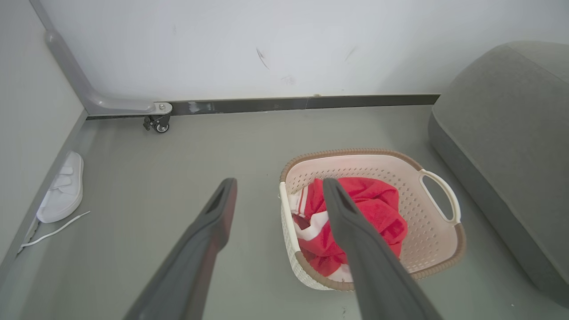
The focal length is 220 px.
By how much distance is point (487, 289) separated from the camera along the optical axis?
43.5cm

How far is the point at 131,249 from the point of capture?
410mm

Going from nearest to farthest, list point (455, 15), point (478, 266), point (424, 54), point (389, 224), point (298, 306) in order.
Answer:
point (389, 224) < point (298, 306) < point (478, 266) < point (455, 15) < point (424, 54)

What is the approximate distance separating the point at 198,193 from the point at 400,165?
0.438 metres

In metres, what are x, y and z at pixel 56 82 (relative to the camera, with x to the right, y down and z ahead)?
(-0.472, -0.153, 0.435)

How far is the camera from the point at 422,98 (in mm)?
832

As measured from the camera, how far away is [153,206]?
0.470 m

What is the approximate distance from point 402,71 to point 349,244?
80.9 cm

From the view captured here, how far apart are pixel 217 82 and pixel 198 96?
0.072 meters

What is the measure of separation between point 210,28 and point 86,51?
0.934ft

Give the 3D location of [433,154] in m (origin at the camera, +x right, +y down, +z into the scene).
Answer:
(0.468, -0.002, 0.678)

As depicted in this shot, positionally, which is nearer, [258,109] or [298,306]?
[298,306]

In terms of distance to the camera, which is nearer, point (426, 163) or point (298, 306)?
point (298, 306)

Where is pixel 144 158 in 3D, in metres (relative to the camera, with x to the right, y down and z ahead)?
(-0.347, 0.008, 0.548)

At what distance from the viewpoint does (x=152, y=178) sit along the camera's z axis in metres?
0.513

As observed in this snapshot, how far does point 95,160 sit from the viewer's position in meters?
0.528

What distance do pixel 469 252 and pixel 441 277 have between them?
0.109 metres

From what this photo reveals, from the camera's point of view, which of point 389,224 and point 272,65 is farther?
point 272,65

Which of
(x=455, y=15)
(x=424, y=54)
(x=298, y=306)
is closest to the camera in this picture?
(x=298, y=306)

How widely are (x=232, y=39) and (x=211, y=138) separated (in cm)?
26.2

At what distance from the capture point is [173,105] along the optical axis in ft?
2.084

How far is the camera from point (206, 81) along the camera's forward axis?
60.5 cm

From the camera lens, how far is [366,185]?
1.327 feet
